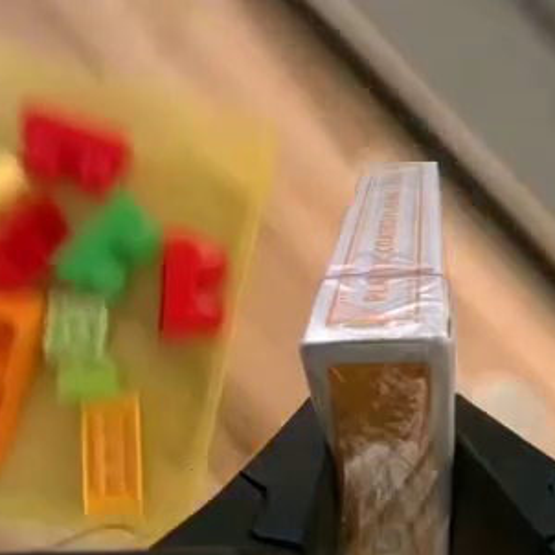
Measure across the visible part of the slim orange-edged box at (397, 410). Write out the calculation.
Physical size ~ 1.8 cm
Edges: (317, 410), (453, 410)
Apparent size = 453 - 317 = 136 px
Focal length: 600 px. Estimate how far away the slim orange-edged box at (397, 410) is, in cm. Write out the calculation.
Depth = focal length * physical size / apparent size = 600 * 1.8 / 136 = 7.9 cm
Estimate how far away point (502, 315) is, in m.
0.454
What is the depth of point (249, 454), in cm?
39.2
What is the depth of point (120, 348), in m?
0.385
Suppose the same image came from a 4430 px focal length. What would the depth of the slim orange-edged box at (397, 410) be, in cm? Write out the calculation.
Depth = focal length * physical size / apparent size = 4430 * 1.8 / 136 = 58.6 cm
